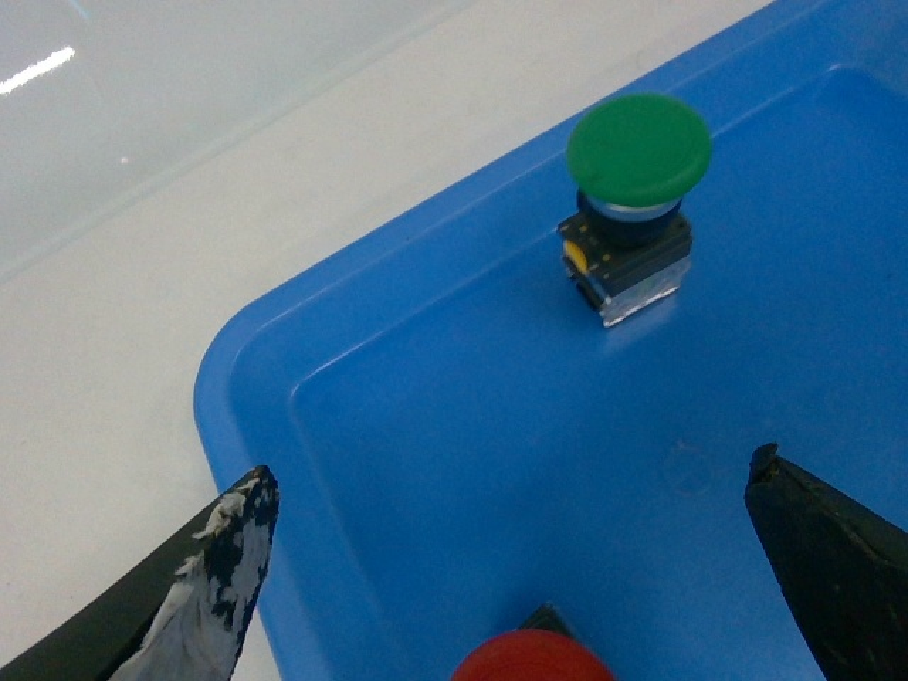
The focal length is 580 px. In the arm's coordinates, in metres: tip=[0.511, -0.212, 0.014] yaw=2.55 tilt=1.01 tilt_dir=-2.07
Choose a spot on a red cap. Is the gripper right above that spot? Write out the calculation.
Red cap: pixel (532, 657)
Where the gripper would land: (549, 559)
Gap right in the image ~ -0.002 m
Gap up in the image ~ -0.026 m
Image right, in the arm's axes = (cos(yaw), sin(yaw)) = (cos(2.55), sin(2.55)) = (-0.830, 0.558)
Image up, in the arm's axes = (-sin(yaw), cos(yaw)) = (-0.558, -0.830)
Move = gap right * image right + gap up * image up = -0.002 * (-0.830, 0.558) + (-0.026) * (-0.558, -0.830) = (0.016, 0.020) m
New position = tip + move = (0.511, -0.212) + (0.016, 0.020) = (0.527, -0.192) m
Distance to move = sqrt(0.016**2 + 0.020**2) = 0.026 m
Lined up (within 0.02 m)? 0.026 >= 0.02, so no
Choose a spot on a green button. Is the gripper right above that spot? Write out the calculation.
Green button: pixel (639, 149)
Where the gripper would land: (549, 559)
Gap right in the image ~ 0.036 m
Gap up in the image ~ 0.093 m
Image right, in the arm's axes = (cos(yaw), sin(yaw)) = (cos(2.55), sin(2.55)) = (-0.830, 0.558)
Image up, in the arm's axes = (-sin(yaw), cos(yaw)) = (-0.558, -0.830)
Move = gap right * image right + gap up * image up = 0.036 * (-0.830, 0.558) + 0.093 * (-0.558, -0.830) = (-0.082, -0.057) m
New position = tip + move = (0.511, -0.212) + (-0.082, -0.057) = (0.429, -0.269) m
Distance to move = sqrt((-0.082)**2 + (-0.057)**2) = 0.100 m
Lined up (within 0.02 m)? 0.100 >= 0.02, so no
